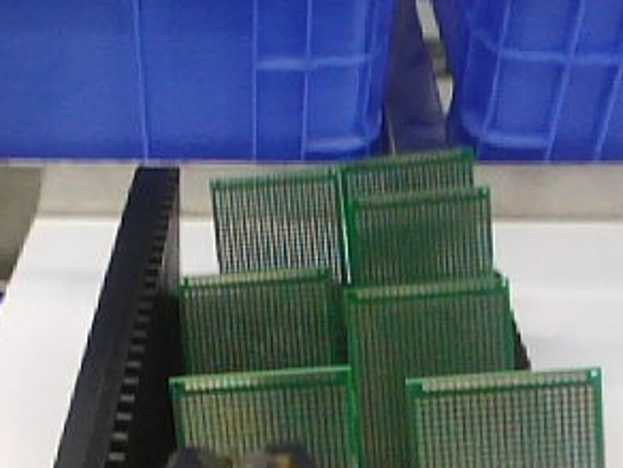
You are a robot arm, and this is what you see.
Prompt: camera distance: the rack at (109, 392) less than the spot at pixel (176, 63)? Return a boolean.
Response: true

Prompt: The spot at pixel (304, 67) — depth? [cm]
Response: 58.6cm

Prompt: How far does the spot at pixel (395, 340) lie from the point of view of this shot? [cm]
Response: 39.0cm

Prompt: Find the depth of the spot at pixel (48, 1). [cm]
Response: 55.4cm

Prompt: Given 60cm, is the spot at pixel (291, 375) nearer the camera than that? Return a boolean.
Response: true

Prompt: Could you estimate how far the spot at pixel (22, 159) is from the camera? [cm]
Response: 61.6cm

